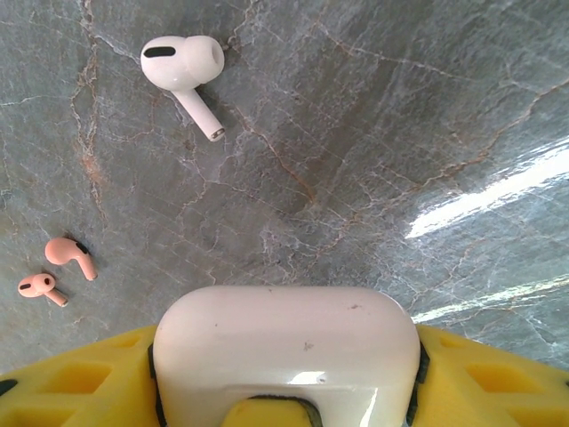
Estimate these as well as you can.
(1) Need to know how much deeper the white earbud at <182, 64> is than the white charging case at <284, 329>. Report lengths in inches.
Solution: 1.0 inches
(2) Measure the white earbud at <182, 64> to the point at <180, 348>, straight line. Report lengths in inches.
Solution: 2.9 inches
(3) What is the distance between the camera and the point at <121, 91>? Report lengths in inches.
Solution: 4.8 inches
(4) Kindly provide the distance between the white charging case at <284, 329> and the point at <222, 84>. Report lengths in inches.
Solution: 3.0 inches
(5) distance camera the point at <484, 106>
Report lengths in inches.
Solution: 3.5 inches
(6) Kindly provide the distance between the point at <471, 332> and the point at <484, 106>. Report lengths in inches.
Solution: 3.7 inches
(7) What's the range from the camera to the point at <242, 299>? Report lengths in inches.
Solution: 3.0 inches
(8) Could you figure out which of the point at <222, 84> and the point at <180, 348> is farther away?
Solution: the point at <222, 84>
